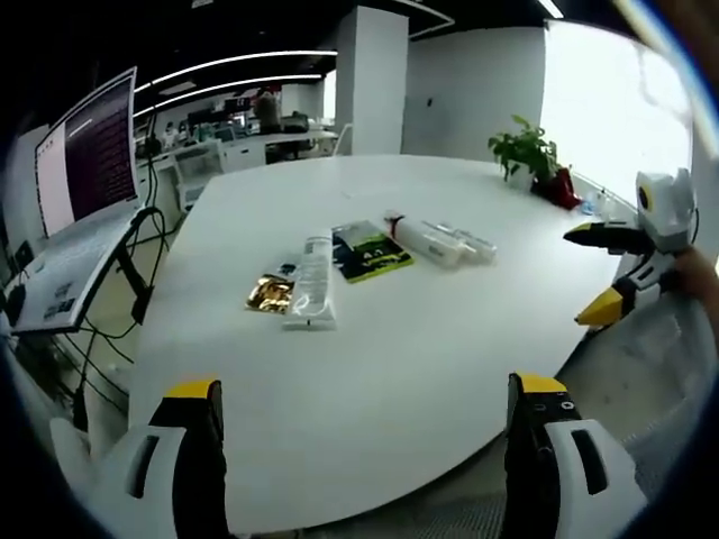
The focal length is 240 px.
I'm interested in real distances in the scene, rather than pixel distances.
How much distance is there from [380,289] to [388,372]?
127 millimetres

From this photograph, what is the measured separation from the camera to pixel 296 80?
394.5 centimetres

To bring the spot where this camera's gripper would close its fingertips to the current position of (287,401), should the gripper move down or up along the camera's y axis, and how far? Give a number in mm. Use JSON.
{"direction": "down", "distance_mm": 73}

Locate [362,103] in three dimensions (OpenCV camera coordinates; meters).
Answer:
(-0.030, -2.013, 2.381)

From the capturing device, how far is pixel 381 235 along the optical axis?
0.442m

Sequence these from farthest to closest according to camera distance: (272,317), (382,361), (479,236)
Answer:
(479,236), (272,317), (382,361)

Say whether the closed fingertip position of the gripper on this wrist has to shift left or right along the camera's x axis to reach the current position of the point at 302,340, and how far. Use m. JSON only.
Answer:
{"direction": "left", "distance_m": 0.066}

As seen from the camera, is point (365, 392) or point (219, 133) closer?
point (365, 392)

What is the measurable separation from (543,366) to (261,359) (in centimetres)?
33.3

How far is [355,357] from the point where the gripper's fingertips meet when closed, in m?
0.121

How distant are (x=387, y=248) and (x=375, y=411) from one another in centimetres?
27.2

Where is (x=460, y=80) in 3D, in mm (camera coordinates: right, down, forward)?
(1260, -2510, 2212)

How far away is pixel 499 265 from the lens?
38.8 centimetres

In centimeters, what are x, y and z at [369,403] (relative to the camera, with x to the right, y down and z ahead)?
(0.4, 12.4, 19.7)

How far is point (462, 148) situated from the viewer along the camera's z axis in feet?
8.773

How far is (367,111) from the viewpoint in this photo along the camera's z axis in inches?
97.08

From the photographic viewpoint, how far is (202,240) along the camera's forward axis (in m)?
0.415

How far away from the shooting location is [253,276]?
13.10 inches

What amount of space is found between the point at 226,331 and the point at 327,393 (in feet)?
0.480

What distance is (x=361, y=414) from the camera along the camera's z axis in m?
0.187

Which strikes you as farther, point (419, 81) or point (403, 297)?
point (419, 81)

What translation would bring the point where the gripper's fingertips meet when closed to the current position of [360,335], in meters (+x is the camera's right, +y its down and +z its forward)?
(-0.003, 0.023, 0.138)

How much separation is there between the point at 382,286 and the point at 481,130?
9.854 feet

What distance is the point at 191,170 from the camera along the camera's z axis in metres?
1.409

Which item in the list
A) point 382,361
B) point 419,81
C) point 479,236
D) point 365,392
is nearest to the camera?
point 365,392

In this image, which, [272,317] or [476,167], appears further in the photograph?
[476,167]

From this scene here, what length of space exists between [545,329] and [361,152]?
2.970 meters
